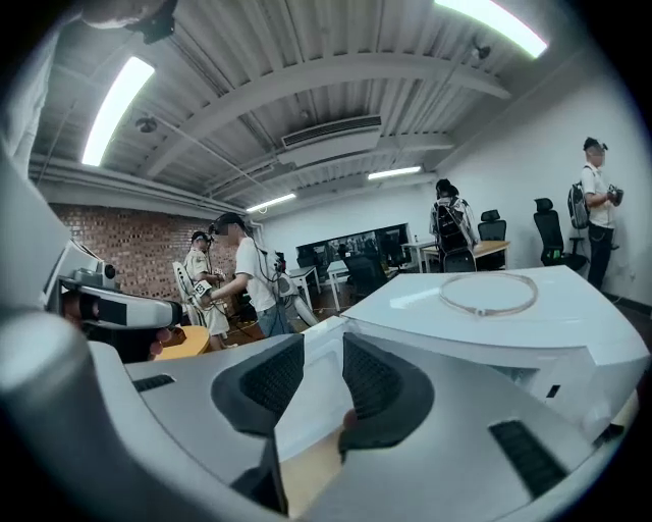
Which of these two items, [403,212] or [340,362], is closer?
[340,362]

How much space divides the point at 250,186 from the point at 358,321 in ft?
11.460

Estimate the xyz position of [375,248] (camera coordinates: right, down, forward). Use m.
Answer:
(1.361, -0.287, 4.019)

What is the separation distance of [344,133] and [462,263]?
2228 millimetres

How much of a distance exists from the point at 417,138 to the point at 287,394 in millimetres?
3741

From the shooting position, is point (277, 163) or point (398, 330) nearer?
point (398, 330)

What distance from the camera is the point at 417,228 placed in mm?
3821

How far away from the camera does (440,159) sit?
259.5cm

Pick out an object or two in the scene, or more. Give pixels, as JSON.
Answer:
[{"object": "plate", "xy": [487, 295]}]

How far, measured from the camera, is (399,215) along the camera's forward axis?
152.66 inches

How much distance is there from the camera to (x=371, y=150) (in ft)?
7.994

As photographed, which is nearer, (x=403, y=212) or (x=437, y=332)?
(x=437, y=332)

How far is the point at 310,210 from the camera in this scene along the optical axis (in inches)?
164.21

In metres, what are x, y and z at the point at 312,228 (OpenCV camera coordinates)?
(-0.352, -0.837, 4.220)

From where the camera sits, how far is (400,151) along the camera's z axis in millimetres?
2416

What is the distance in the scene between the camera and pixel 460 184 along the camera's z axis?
234.9 cm

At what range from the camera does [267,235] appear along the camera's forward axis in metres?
4.419

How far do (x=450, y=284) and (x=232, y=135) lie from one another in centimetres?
270.8
